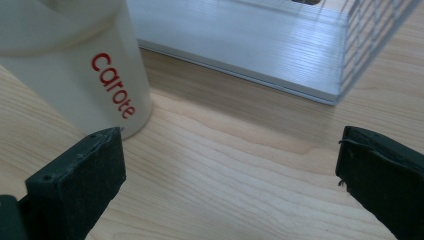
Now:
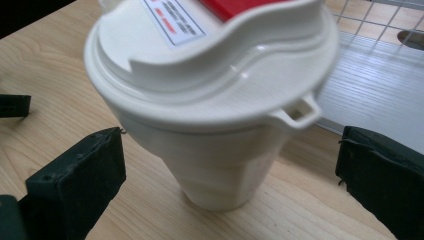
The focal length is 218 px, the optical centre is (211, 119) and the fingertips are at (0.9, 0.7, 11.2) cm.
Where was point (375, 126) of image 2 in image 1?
[251, 62]
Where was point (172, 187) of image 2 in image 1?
[73, 130]
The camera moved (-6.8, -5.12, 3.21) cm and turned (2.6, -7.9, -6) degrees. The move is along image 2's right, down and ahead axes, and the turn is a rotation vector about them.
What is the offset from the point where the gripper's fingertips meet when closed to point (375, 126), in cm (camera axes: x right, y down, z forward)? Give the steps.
Match in image 1: (251, 62)
Lens distortion: small
Without the rotation = (251, 62) rotated by (-2.6, 7.9, 6) degrees = (288, 77)
Parallax in x = 288 - 375 = -87 px
Pixels from centre = 288 - 211 = 77 px
Depth = (focal length * move right - pixels from centre * move ahead) / parallax = (218 * (-6.8) - 77 * 3.21) / (-87) = (-1482.4 - 247.17) / (-87) = -1729.57 / (-87) = 19.9 cm
Right of the camera = (x - centre x) * depth / focal length = (375 - 211) * 19.9 / 218 = 15.0 cm
Down from the camera = (y - centre y) * depth / focal length = (126 - 119) * 19.9 / 218 = 0.6 cm
From the fingertips = (right, down, depth) - fingertips = (15.0, 0.6, 19.9) - (0.9, 0.7, 11.2) = (14.1, -0.1, 8.7) cm
Is that point where the fingertips would close? no
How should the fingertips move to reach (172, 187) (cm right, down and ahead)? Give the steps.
Match in image 1: (73, 130)
Lens distortion: small
Without the rotation = (73, 130) rotated by (-2.6, 7.9, 6) degrees = (111, 127)
Parallax in x = 111 - 172 = -61 px
Pixels from centre = 111 - 211 = -100 px
Depth = (focal length * move right - pixels from centre * move ahead) / parallax = (218 * (-6.8) - (-100) * 3.21) / (-61) = (-1482.4 - (-321)) / (-61) = -1161.4 / (-61) = 19.0 cm
Right of the camera = (x - centre x) * depth / focal length = (172 - 211) * 19.0 / 218 = -3.4 cm
Down from the camera = (y - centre y) * depth / focal length = (187 - 119) * 19.0 / 218 = 5.9 cm
From the fingertips = (right, down, depth) - fingertips = (-3.4, 5.9, 19.0) - (0.9, 0.7, 11.2) = (-4.3, 5.2, 7.8) cm
Is that point where the fingertips would close? no
